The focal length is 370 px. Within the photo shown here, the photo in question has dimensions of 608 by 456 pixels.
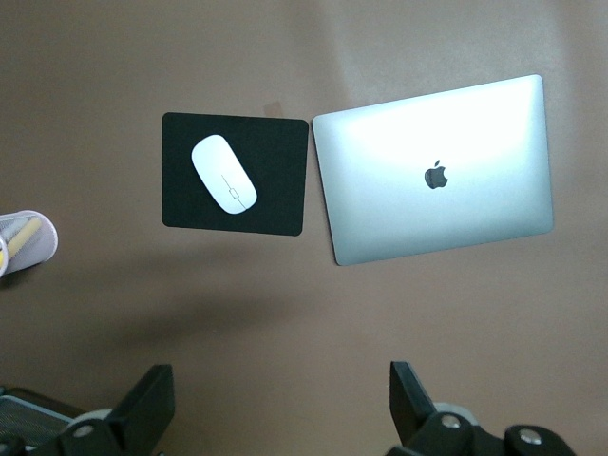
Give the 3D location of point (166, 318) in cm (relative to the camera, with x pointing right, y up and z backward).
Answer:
(-21.5, -13.3, -56.3)

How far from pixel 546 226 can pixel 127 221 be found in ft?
1.958

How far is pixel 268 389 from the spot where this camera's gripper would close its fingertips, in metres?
0.452

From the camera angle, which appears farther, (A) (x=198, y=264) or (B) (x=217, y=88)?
(A) (x=198, y=264)

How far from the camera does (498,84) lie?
47.7cm

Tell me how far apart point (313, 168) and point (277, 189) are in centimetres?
5.9

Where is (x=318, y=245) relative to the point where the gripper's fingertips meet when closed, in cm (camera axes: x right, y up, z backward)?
(2.7, 4.3, -36.7)

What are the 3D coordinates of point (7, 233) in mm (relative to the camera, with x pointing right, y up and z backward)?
(-393, -1, -478)

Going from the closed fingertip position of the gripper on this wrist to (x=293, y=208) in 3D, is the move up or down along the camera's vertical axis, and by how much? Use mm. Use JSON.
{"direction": "up", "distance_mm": 96}

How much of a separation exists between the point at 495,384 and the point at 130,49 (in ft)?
2.341

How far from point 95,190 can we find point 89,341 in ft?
0.787

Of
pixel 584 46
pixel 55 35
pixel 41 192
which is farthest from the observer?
pixel 41 192

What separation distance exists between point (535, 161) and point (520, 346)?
269 millimetres

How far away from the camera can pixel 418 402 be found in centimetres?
11.6

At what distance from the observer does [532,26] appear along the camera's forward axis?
0.467 m

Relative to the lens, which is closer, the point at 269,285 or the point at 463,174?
the point at 463,174

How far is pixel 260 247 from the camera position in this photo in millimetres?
536

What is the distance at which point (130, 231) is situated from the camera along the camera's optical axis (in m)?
0.543

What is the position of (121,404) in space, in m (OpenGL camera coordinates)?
(-0.060, -0.056, -0.118)

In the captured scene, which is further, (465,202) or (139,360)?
(139,360)

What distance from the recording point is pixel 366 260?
526mm

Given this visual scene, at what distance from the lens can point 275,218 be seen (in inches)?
20.78

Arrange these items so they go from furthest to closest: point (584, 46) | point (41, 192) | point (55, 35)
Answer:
1. point (41, 192)
2. point (55, 35)
3. point (584, 46)

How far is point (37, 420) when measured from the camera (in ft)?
1.845

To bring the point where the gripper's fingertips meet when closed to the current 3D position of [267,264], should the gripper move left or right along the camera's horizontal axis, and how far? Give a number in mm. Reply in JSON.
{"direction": "left", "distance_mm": 48}

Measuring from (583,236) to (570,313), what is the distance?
113 millimetres

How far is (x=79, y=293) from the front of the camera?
0.564 m
